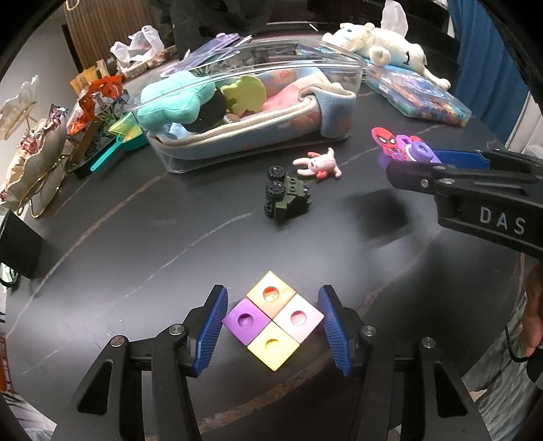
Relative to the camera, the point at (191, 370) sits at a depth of 0.062m.
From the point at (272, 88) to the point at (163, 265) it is 0.261m.
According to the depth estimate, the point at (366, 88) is 0.290m from the camera.
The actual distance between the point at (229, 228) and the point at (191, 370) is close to 0.119m.
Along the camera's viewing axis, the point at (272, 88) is 0.238m out.
